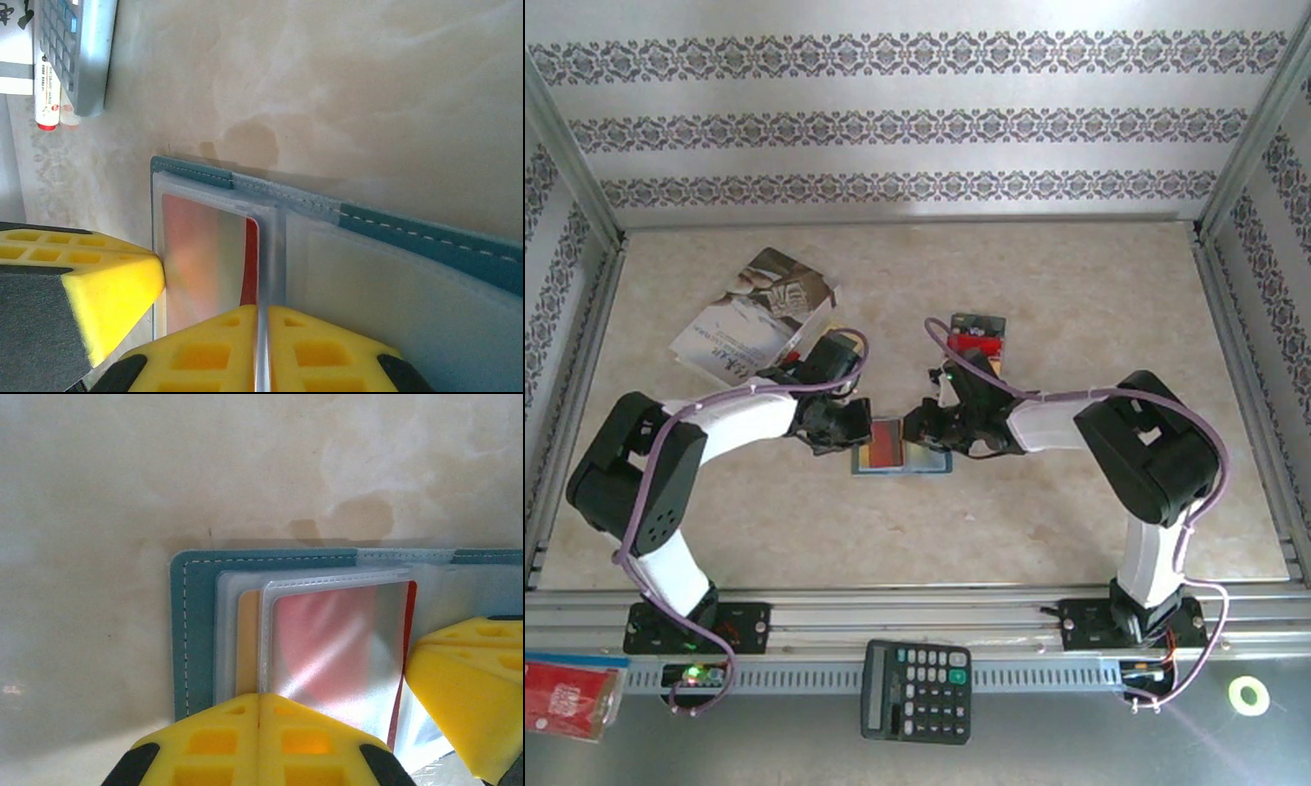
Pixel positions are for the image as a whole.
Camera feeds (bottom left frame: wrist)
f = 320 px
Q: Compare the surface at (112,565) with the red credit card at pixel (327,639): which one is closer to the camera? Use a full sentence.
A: Measured from the camera, the closer of the surface at (112,565) and the red credit card at pixel (327,639) is the surface at (112,565).
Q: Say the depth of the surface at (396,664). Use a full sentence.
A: The surface at (396,664) appears at a camera distance of 11.9 centimetres.
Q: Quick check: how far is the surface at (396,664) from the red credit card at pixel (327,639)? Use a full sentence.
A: distance from the surface at (396,664) to the red credit card at pixel (327,639) is roughly 3.6 centimetres
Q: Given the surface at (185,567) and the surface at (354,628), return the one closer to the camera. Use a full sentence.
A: For the surface at (185,567) versus the surface at (354,628), closer to the camera is the surface at (185,567).
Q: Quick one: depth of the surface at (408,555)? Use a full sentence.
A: The estimated depth of the surface at (408,555) from the camera is 11.4 centimetres.
